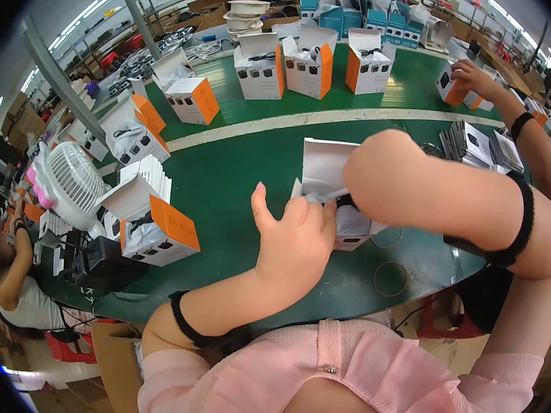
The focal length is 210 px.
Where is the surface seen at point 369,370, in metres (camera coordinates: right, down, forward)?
(0.095, 0.171, 0.154)

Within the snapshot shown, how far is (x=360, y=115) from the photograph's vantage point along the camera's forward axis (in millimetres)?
441

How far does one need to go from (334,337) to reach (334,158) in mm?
220

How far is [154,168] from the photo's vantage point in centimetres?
36.4

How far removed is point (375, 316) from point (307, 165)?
17.56 inches

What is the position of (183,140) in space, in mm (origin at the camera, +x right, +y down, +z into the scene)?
(-229, -163, 471)

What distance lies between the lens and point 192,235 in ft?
1.152

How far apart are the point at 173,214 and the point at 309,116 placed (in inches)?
13.91

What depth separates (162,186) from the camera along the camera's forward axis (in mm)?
388

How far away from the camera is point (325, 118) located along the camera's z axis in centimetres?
44.5

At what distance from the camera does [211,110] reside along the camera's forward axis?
47.3 cm

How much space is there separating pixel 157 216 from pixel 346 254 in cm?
31.9

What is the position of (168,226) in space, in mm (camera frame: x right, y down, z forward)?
(-152, 27, 272)

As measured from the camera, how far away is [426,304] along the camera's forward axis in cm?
73.8

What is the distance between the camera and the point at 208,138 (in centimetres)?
45.9

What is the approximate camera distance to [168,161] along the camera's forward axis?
0.457 meters

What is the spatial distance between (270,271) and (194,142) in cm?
38.8
